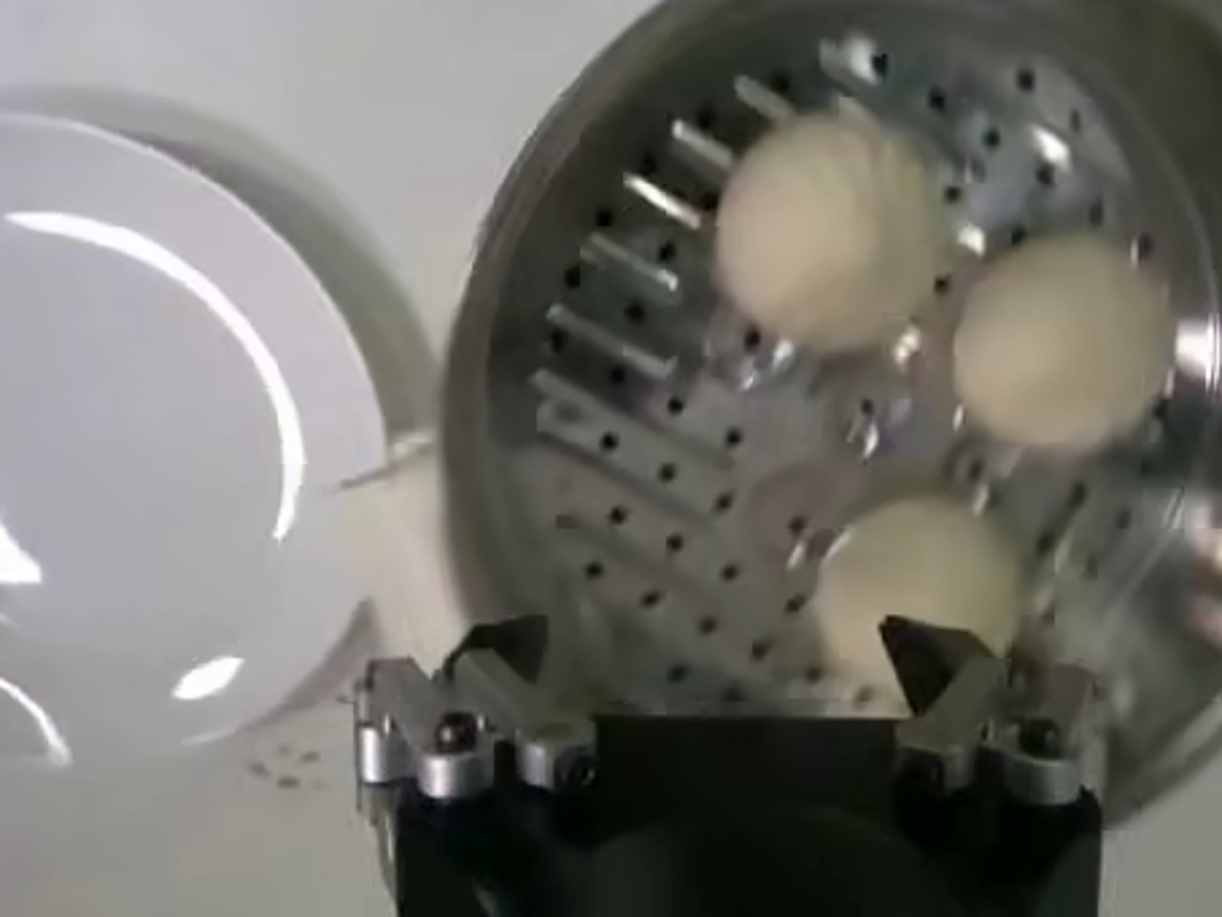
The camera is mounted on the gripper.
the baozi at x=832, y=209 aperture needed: 7.6 centimeters
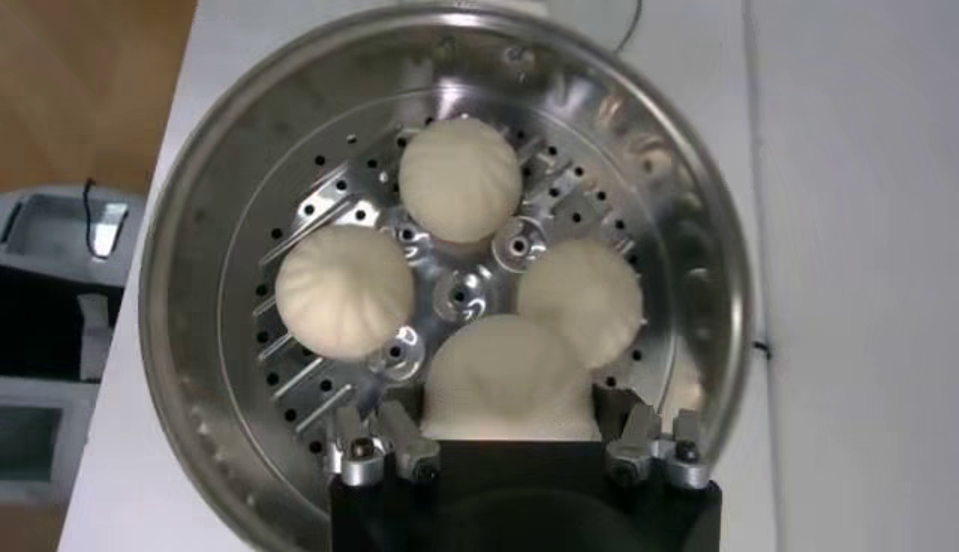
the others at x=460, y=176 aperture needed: 7.2 centimeters
